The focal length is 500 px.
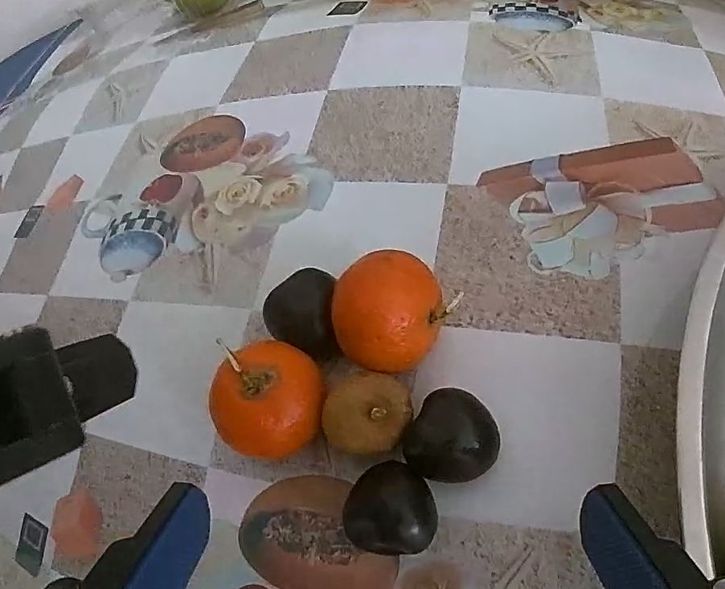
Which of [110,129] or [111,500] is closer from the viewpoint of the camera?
[111,500]

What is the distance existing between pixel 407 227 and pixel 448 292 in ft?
0.11

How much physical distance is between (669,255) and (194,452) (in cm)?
18.5

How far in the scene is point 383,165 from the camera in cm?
20.2

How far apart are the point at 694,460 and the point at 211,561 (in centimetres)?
14.7

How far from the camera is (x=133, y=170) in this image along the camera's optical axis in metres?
0.25

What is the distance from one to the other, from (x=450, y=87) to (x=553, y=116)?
0.166 feet

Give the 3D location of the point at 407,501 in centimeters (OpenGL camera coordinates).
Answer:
(1.1, -5.3, -11.8)

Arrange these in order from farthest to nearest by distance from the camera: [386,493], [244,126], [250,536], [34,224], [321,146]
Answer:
[34,224] → [244,126] → [321,146] → [250,536] → [386,493]

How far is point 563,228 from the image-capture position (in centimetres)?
16.7

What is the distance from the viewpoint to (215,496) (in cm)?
15.1

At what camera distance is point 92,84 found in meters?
0.32

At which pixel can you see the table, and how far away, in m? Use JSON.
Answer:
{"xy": [394, 123], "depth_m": 0.213}

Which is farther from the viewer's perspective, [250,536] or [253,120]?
[253,120]

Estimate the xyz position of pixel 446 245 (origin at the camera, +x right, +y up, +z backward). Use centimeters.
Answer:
(3.0, 1.8, -17.6)

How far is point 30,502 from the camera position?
16.7 centimetres

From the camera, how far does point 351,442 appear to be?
0.13 metres

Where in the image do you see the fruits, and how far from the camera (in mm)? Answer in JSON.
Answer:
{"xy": [362, 396], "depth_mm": 133}

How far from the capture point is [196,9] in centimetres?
33.3
